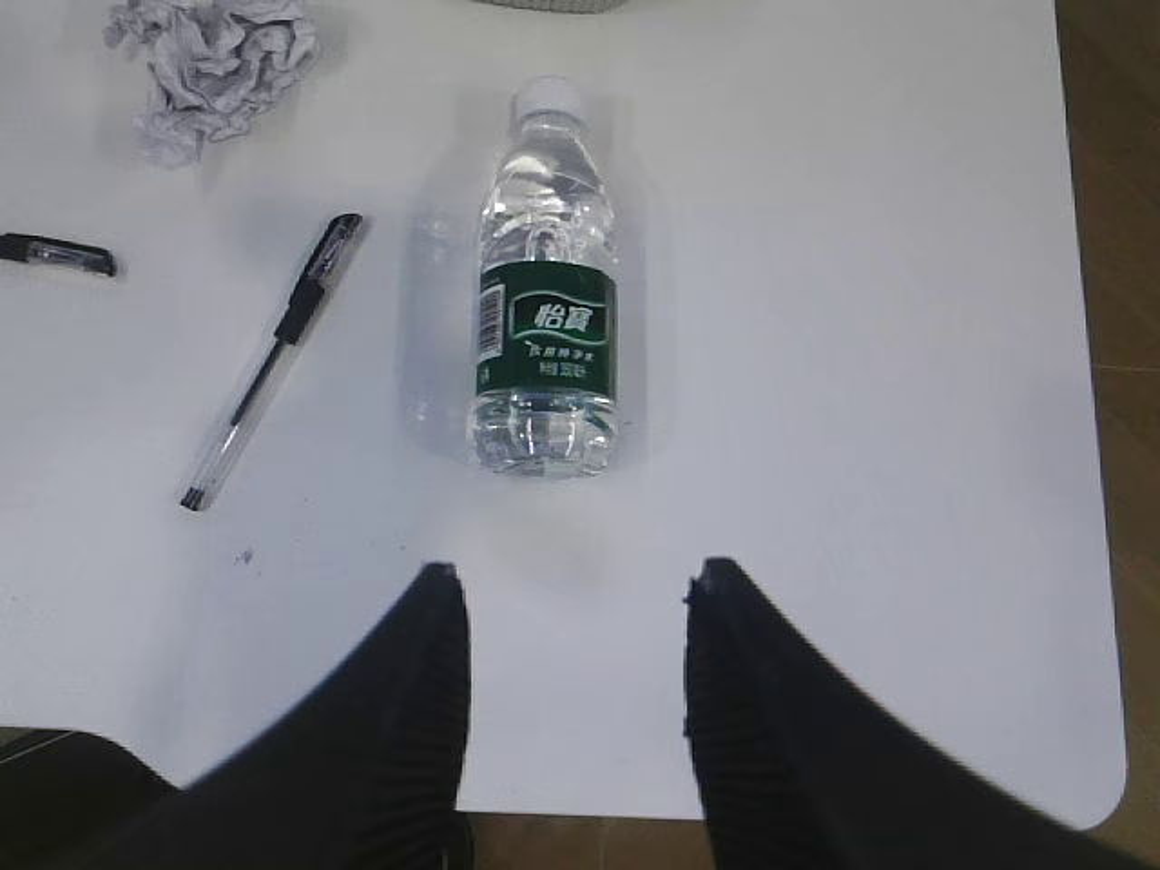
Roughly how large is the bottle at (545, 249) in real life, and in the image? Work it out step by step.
Actual span ≈ 17.9 cm
Opposite edges: (542, 475), (548, 78)
Span in the image = √((548 - 542)² + (475 - 78)²) = 397 px
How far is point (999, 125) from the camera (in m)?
0.464
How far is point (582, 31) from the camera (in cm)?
45.7
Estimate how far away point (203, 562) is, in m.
0.381
